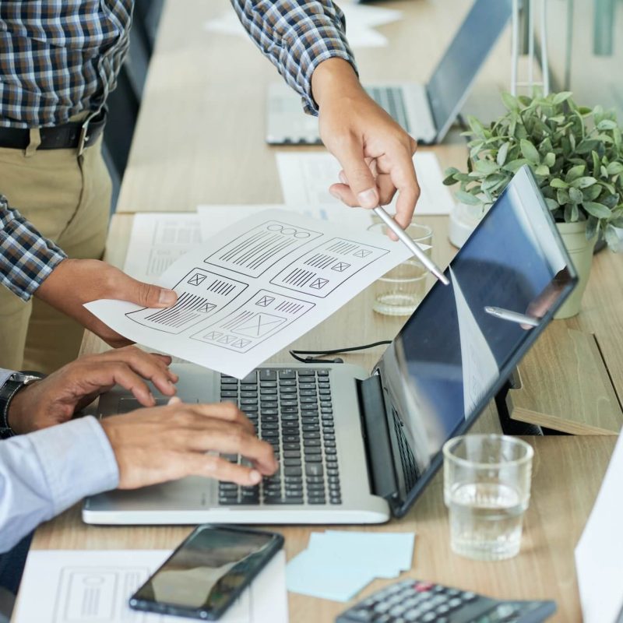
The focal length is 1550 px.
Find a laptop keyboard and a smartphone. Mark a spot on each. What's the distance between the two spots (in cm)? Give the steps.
Laptop keyboard: pixel (287, 434), depth ≈ 128.4 cm
Smartphone: pixel (207, 572), depth ≈ 112.7 cm
Gap in the image plane ≈ 10.4 cm
Depth gap = 128.4 - 112.7 = 15.7 cm
Distance = √(gap in the image plane² + depth gap²) = √(10.4² + 15.7²) = 18.8 cm
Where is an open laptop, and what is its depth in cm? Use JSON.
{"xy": [378, 408], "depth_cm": 133.2}
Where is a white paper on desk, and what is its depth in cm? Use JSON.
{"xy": [255, 290], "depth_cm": 138.5}
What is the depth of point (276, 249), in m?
1.46
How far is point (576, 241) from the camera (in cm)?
147.9
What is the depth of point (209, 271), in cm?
143.8
